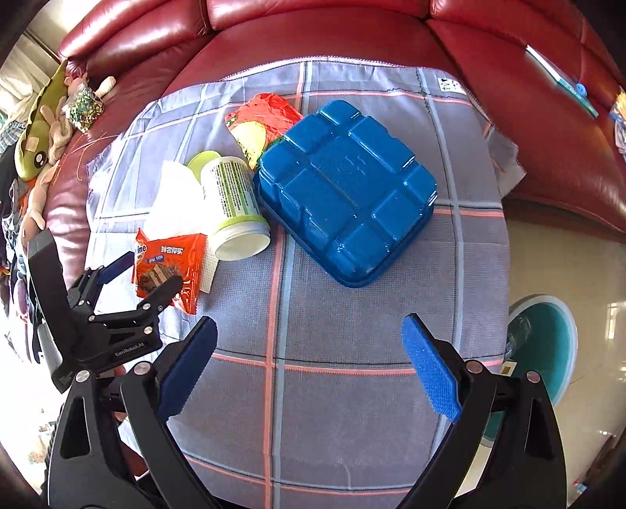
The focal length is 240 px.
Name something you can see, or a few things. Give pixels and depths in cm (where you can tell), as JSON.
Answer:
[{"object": "teal bin", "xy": [544, 345]}, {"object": "blue tray", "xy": [348, 188], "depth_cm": 16.1}, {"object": "glittery bag", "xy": [84, 104]}, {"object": "plaid cloth", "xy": [313, 333], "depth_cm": 20.6}]

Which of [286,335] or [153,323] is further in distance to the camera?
[286,335]

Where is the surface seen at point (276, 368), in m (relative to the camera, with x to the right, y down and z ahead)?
(-0.031, 0.107, 0.204)

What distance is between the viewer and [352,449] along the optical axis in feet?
0.570

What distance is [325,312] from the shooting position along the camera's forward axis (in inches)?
8.19

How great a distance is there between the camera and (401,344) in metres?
0.191

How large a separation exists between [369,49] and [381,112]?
28.4 centimetres

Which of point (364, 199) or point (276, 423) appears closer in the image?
point (364, 199)

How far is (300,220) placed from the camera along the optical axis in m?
0.179

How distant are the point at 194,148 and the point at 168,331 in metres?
0.235

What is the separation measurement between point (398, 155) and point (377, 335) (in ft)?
0.490

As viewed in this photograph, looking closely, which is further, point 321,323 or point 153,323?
point 321,323

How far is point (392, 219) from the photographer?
15.7cm

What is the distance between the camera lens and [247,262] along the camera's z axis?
22.9cm

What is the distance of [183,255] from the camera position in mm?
222

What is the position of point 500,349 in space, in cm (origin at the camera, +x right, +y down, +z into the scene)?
(19.0, 9.6, 16.7)

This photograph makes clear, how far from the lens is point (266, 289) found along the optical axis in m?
0.221

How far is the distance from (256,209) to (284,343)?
12.2 centimetres
